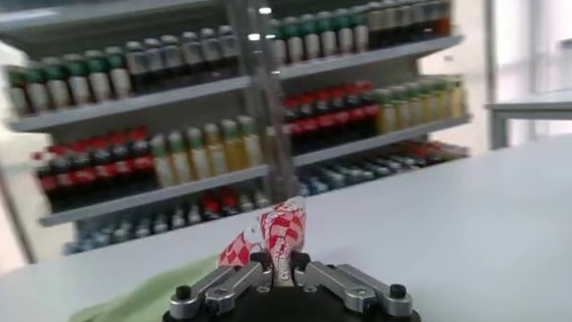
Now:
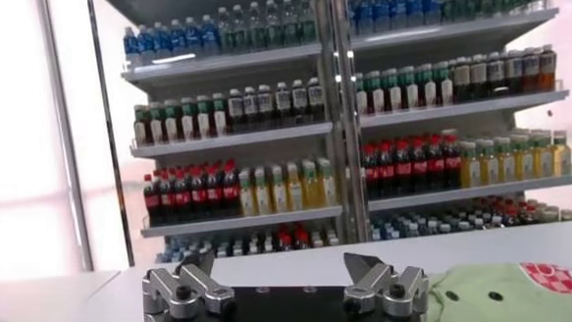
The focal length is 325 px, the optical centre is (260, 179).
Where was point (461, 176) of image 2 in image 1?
[378, 123]
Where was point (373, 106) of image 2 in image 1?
[292, 55]
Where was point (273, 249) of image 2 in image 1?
[201, 219]
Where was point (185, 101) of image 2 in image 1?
[73, 58]
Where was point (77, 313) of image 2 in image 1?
out of view
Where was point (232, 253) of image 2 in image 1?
[153, 230]
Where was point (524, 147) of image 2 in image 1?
[428, 92]
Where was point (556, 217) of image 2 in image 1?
[459, 154]
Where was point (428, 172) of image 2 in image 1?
[348, 121]
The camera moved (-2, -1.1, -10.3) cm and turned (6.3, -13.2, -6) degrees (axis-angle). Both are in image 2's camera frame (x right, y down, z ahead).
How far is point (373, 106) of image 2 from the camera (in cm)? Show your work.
In image 1: (292, 55)
Lens distortion: small
Corrected for the turn = (292, 55) rotated by (-6.3, 13.2, 6) degrees = (380, 97)
Disparity in y = 97 − 106 = -9 px, too small to triangulate
Depth by eye ≈ 138.7 cm
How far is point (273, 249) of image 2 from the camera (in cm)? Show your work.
In image 1: (201, 219)
Lens distortion: small
Corrected for the turn = (201, 219) rotated by (-6.3, 13.2, 6) degrees = (270, 253)
Disparity in y = 253 − 249 = 4 px, too small to triangulate
Depth by eye ≈ 144.7 cm
